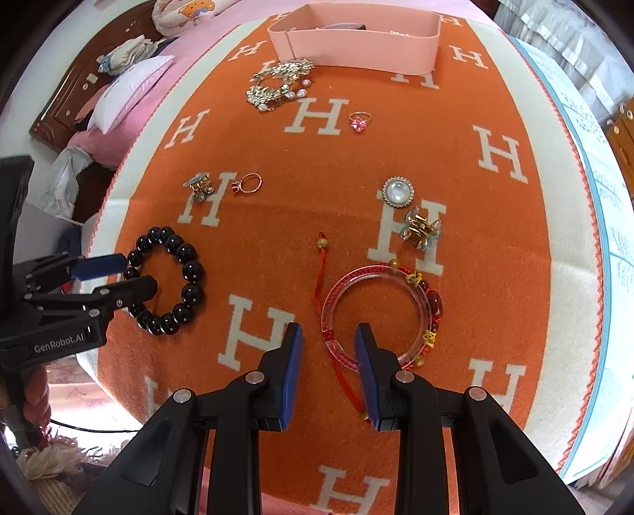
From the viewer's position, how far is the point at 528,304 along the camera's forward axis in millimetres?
129

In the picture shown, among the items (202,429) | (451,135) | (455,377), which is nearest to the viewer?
(202,429)

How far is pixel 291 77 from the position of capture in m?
0.20

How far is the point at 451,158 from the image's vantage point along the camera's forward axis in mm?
160

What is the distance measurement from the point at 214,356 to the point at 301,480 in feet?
0.38

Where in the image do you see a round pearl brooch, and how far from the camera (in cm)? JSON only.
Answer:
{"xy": [398, 192], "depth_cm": 15.9}

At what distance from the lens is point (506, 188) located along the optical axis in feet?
0.49

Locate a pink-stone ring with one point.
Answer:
(359, 119)

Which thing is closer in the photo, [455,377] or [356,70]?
[455,377]

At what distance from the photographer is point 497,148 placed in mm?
156

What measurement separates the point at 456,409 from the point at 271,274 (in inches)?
5.35

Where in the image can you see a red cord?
(320, 276)

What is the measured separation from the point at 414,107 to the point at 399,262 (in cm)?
15.0

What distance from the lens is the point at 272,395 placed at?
75 mm

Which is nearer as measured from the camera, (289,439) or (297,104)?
(289,439)

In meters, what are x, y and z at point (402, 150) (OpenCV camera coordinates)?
(0.058, -0.095, 0.168)

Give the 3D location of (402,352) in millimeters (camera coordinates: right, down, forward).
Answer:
(45, 49, 140)

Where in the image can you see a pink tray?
(357, 40)

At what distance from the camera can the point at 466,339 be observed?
0.13m

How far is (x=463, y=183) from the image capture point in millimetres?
155

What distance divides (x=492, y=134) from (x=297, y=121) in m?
0.18
